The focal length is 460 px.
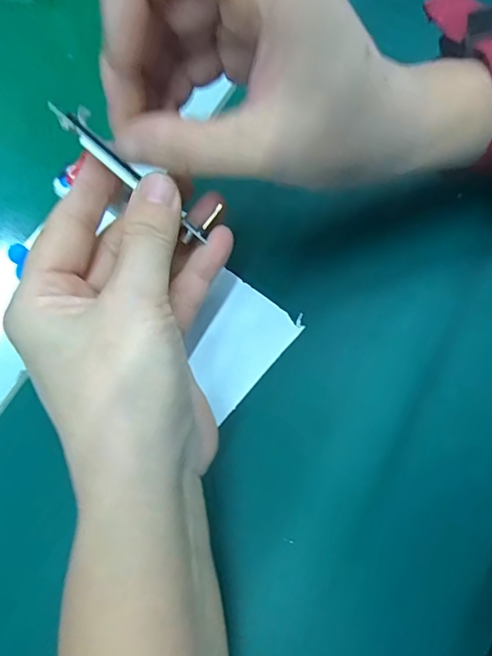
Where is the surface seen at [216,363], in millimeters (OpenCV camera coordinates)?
(-14, 18, 227)

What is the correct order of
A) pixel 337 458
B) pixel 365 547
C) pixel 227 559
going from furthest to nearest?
1. pixel 337 458
2. pixel 365 547
3. pixel 227 559

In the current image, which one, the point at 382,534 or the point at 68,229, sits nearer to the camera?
the point at 68,229

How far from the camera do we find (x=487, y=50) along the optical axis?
7.42 inches

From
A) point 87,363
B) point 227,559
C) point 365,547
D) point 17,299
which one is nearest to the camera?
point 87,363

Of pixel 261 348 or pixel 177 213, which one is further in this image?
pixel 261 348

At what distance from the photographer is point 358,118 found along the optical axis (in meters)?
0.164

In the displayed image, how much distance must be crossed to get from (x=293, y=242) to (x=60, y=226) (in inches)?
4.92

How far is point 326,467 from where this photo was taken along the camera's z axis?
252mm

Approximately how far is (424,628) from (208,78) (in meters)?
0.265

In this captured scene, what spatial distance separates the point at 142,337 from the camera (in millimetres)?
143

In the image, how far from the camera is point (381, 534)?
0.235m

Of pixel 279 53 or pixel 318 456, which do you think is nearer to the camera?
pixel 279 53

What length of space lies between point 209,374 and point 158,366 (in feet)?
0.268

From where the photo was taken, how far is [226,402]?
0.216m

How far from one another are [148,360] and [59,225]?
0.066 m

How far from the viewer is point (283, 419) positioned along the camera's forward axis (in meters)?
0.258

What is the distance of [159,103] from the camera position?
0.186 m

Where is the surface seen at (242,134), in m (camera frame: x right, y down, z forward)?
(-0.001, -0.065, 0.162)

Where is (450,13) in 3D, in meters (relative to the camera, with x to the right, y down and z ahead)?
(0.084, -0.128, 0.199)

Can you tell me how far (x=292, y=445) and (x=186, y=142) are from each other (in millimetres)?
164

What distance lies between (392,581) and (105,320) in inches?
7.57

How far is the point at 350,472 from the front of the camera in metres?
0.251
